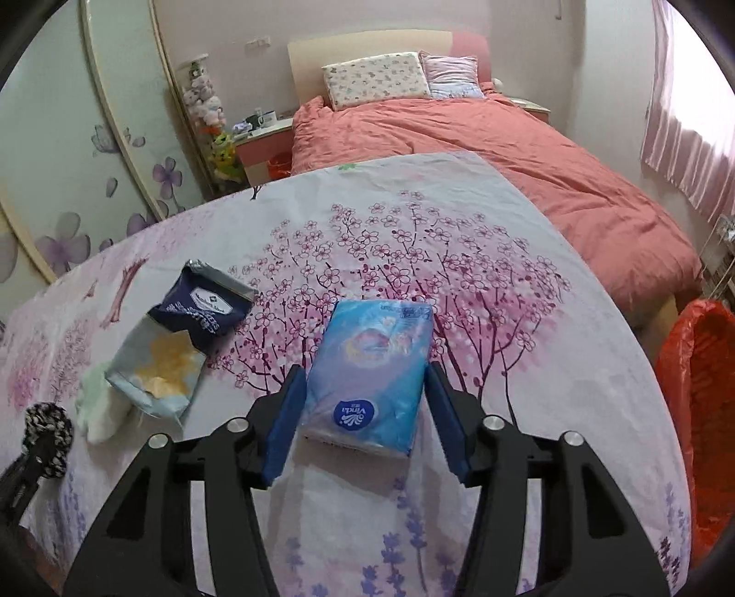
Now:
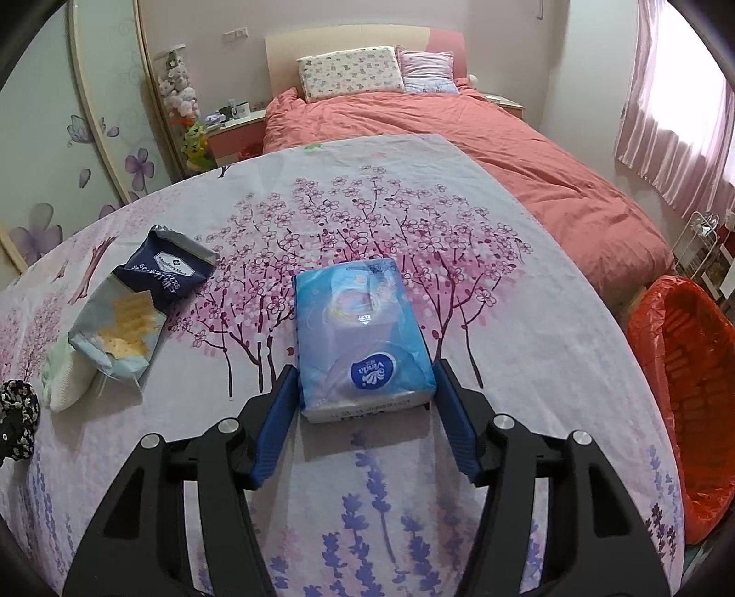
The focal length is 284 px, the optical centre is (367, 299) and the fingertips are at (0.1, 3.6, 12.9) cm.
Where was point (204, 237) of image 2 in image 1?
[240, 268]
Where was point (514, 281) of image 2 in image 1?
[553, 322]
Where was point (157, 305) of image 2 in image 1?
[196, 344]
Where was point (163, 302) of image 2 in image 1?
[202, 342]
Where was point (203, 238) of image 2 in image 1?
[239, 269]
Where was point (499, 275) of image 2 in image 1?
[539, 316]
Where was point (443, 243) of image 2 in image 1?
[485, 281]
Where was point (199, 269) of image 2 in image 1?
[237, 306]
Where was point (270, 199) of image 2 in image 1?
[307, 227]
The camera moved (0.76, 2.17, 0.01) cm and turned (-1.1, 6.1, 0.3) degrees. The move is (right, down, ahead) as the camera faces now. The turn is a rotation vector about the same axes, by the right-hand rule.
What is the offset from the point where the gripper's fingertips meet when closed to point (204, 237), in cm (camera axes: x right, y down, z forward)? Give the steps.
Match in image 1: (240, 268)
Lens distortion: too large to triangulate
Depth ≈ 19.8 cm
Right of the camera ≈ -13.1 cm
Down from the camera ≈ -5.0 cm
From the fingertips = (right, down, depth) − fingertips = (-13.1, -5.0, 19.8) − (0.1, 3.6, 12.9) = (-13.2, -8.6, 6.9) cm
Is that point where the fingertips would close? no
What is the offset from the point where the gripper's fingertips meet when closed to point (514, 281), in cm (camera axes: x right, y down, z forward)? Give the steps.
Match in image 1: (553, 322)
Lens distortion: too large to triangulate
Depth ≈ 15.6 cm
Right of the camera ≈ 8.9 cm
Down from the camera ≈ -1.1 cm
From the fingertips = (right, down, depth) − fingertips = (8.9, -1.1, 15.6) − (0.1, 3.6, 12.9) = (8.8, -4.7, 2.7) cm
Is that point where the fingertips would close? no
